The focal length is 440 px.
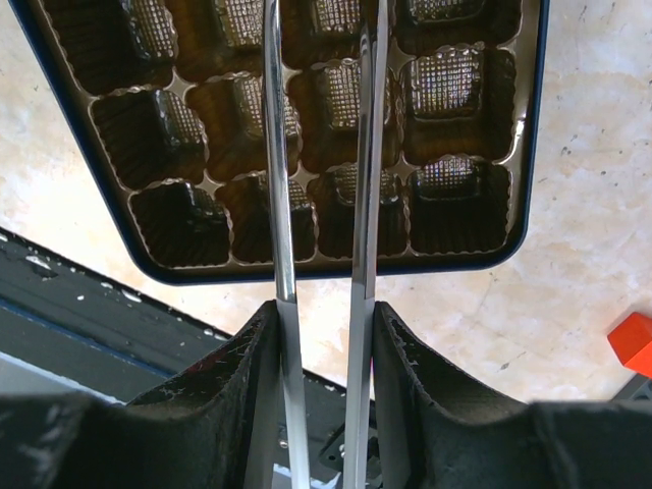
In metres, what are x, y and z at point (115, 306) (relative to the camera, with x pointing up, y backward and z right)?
(-0.044, -0.319, -0.150)

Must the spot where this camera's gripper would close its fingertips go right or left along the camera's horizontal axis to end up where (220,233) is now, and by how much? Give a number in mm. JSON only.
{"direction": "left", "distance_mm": 57}

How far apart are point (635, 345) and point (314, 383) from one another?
0.701 ft

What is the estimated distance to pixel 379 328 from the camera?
11.5 cm

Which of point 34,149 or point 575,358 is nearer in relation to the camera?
point 34,149

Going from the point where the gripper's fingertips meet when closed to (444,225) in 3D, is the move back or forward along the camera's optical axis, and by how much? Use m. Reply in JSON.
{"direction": "forward", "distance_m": 0.058}

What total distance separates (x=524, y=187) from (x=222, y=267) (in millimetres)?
143

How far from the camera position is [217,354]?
3.81 inches

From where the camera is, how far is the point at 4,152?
26.5cm

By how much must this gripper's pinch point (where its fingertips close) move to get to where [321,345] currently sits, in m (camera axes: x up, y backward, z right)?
(-0.051, -0.165, -0.004)

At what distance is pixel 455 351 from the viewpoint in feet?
0.980

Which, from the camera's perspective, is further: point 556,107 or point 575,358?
point 575,358

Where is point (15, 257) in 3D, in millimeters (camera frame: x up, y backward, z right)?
(-9, -308, -213)

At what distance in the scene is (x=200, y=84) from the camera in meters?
0.176

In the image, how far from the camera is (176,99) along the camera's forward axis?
22.5 centimetres

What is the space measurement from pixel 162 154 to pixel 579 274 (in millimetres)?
242

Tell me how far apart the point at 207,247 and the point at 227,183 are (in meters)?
0.047

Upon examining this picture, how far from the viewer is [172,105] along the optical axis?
228mm

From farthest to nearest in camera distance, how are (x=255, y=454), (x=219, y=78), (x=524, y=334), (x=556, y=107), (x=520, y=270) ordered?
(x=524, y=334) > (x=520, y=270) > (x=556, y=107) > (x=219, y=78) > (x=255, y=454)

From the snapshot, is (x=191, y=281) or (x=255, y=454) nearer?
(x=255, y=454)

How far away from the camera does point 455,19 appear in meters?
0.189

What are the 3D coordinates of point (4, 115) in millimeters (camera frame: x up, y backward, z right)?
(72, -251, -180)

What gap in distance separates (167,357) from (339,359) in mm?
133

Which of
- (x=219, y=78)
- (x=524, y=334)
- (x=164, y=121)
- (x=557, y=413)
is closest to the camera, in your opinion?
(x=557, y=413)

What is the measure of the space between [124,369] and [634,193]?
364 mm

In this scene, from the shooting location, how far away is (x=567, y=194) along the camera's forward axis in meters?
0.228

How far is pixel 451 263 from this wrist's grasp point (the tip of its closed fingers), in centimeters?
7.4
